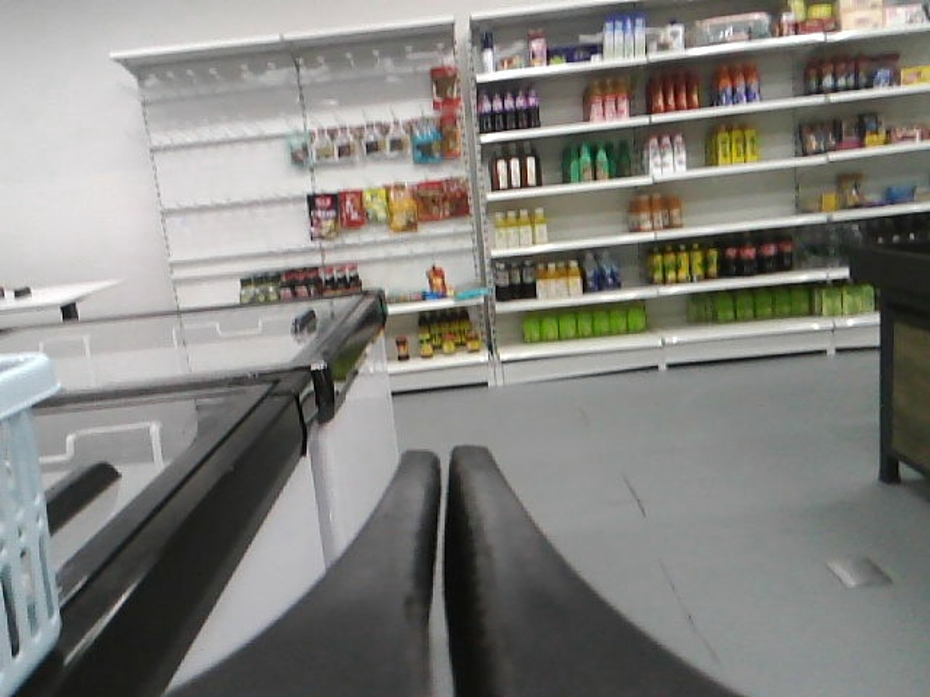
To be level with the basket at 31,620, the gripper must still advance 18.5 cm.
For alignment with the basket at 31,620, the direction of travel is left.
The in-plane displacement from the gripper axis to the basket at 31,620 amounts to 20.7 cm left and 20.4 cm down.
